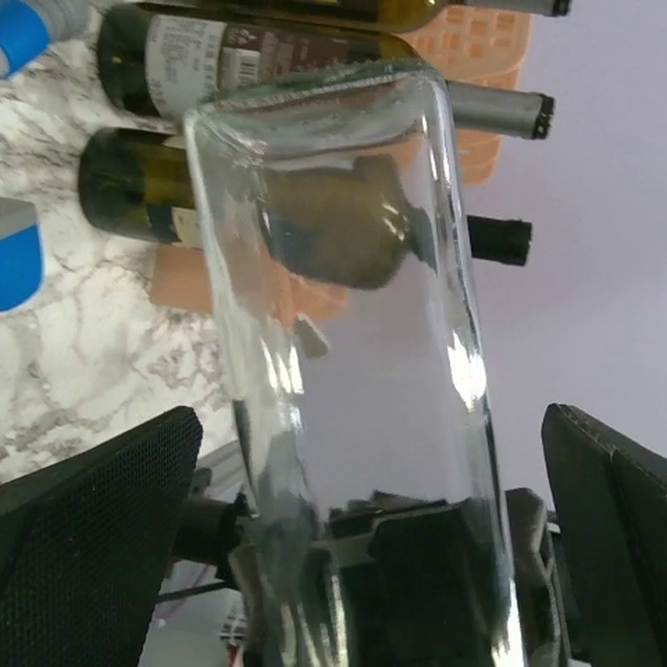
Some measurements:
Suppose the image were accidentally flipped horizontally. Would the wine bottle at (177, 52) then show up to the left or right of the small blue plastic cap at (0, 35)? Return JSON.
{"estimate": "left"}

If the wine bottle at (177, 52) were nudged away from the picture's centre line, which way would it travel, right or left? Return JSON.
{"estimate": "left"}

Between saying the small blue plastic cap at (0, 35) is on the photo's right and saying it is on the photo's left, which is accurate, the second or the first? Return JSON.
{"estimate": "the second"}

